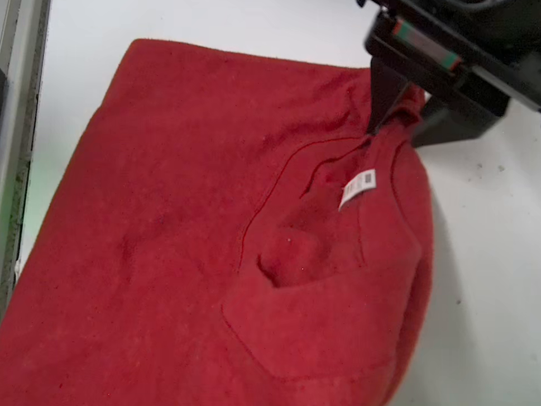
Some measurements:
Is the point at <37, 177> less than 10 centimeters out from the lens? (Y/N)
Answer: N
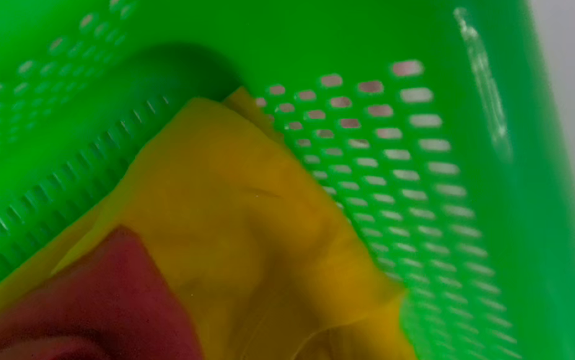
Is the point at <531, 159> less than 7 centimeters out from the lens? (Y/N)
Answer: N
